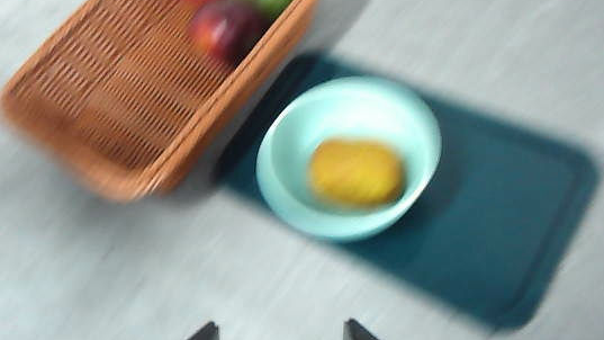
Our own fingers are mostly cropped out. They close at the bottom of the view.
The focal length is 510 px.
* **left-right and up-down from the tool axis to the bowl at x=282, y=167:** Right: 0.3cm, down: 3.2cm.
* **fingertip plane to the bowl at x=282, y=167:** 26.5cm.
